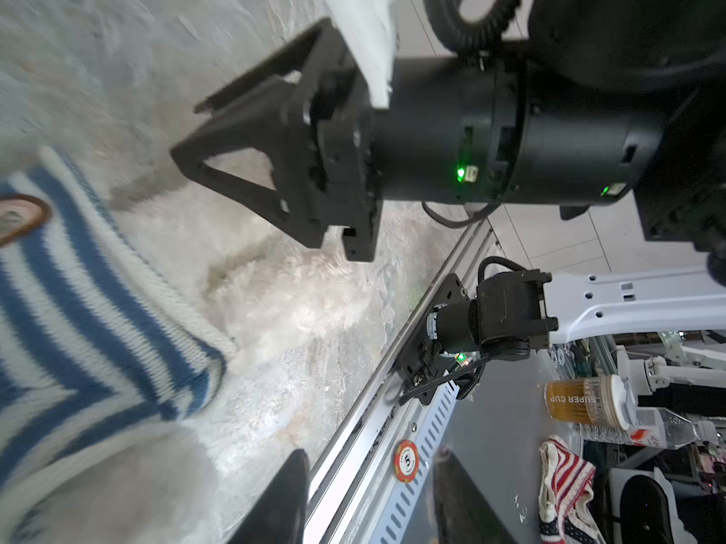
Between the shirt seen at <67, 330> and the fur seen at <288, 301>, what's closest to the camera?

the shirt

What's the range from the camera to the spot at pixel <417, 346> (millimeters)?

roughly 379 millimeters

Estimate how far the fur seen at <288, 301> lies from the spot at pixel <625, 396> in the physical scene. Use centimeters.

roughly 66.0 centimeters

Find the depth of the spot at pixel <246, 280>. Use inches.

roughly 7.4 inches

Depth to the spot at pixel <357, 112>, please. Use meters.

roughly 0.104 meters

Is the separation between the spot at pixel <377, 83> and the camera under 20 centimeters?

yes

